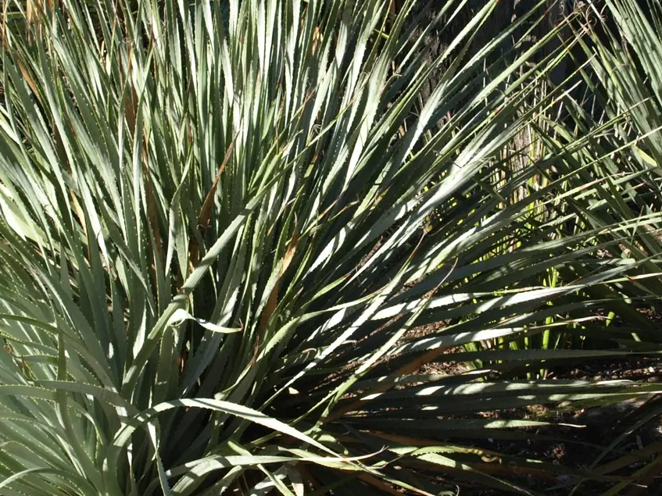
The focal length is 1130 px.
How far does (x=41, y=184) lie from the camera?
3.38 metres

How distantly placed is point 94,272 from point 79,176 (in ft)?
1.41

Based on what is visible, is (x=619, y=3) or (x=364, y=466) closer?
(x=364, y=466)

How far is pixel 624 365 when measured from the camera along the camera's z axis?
535 centimetres

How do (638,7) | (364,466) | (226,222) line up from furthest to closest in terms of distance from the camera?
(638,7) > (226,222) > (364,466)

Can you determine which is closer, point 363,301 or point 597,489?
point 363,301

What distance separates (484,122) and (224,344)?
40.8 inches

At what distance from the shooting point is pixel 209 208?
311 cm

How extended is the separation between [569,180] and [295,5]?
1.15m

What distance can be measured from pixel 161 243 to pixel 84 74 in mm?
811

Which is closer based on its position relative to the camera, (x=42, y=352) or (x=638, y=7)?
(x=42, y=352)

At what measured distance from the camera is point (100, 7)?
365 centimetres

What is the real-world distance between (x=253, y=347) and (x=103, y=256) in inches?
18.9

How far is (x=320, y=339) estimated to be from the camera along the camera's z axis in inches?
126

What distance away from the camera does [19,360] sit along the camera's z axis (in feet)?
9.38

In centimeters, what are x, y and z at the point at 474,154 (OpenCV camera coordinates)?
(42, -28, 331)

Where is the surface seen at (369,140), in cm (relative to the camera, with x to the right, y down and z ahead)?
(12, -33, 349)

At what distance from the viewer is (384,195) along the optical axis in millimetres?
3427

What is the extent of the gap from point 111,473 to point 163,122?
43.6 inches

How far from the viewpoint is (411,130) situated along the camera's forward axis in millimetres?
3627

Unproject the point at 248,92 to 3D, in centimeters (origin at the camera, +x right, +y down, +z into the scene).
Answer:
(-25, -47, 347)

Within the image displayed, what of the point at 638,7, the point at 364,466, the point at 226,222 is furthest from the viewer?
the point at 638,7

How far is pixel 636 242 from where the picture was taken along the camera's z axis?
12.2 ft
